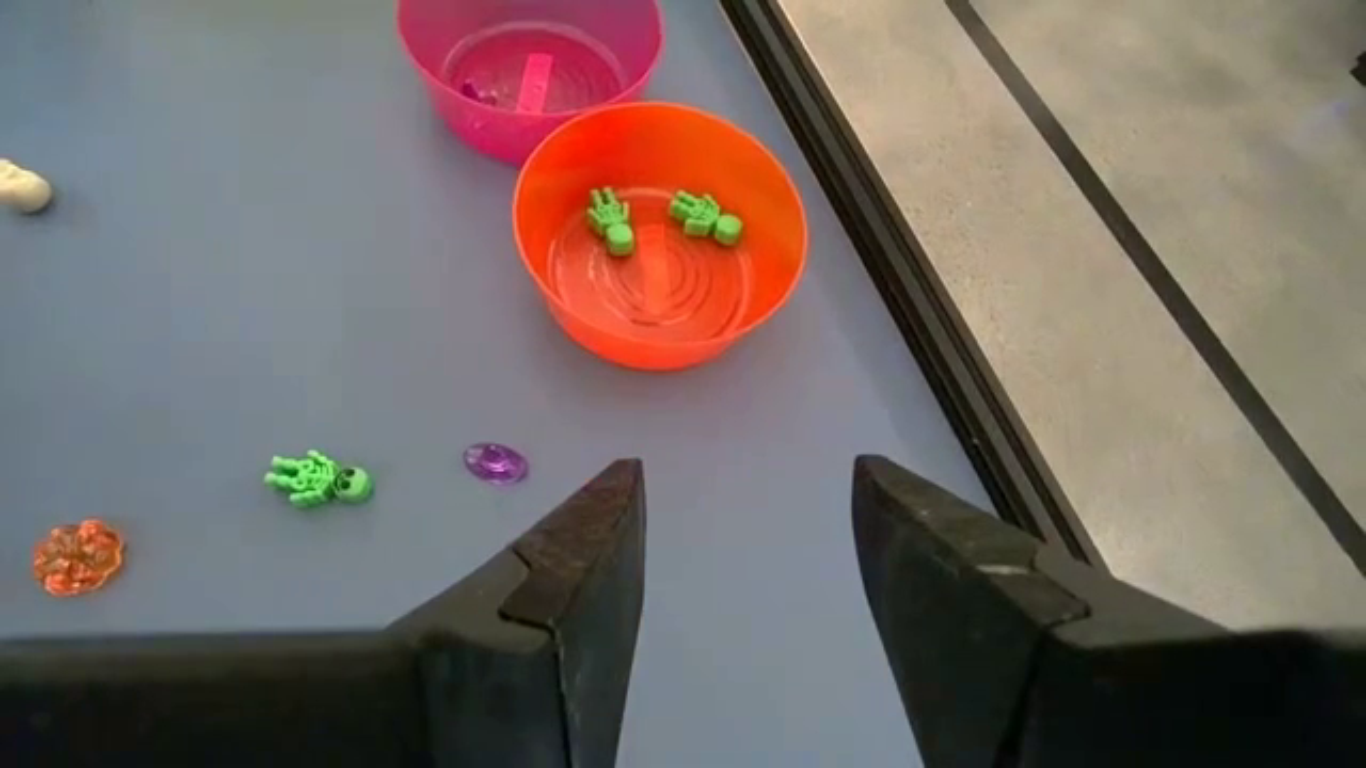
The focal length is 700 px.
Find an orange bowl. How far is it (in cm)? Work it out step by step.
Position in the image: (664, 225)
Opposite edges: (574, 117), (738, 336)
Size in the image = sqrt((738 - 574)**2 + (336 - 117)**2) = 274 px
True size ~ 11.6 cm
Distance = focal length * true size / size in the image = 700 * 11.6 / 274 = 29.6 cm
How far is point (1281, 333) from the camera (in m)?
1.487
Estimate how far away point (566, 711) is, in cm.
6.4
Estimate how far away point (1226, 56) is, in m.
1.857
